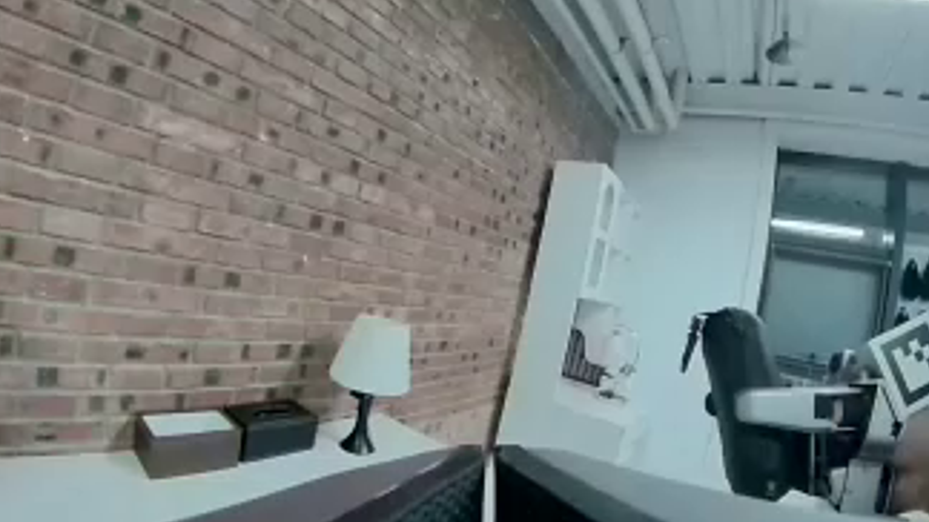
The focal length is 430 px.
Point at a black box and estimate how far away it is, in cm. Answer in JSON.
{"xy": [273, 428], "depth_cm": 90.5}
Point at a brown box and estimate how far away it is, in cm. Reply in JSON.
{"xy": [184, 443], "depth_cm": 71.9}
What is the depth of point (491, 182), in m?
1.835
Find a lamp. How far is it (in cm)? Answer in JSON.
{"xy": [371, 365], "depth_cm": 104.5}
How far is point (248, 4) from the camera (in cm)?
86.0
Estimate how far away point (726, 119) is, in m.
2.902
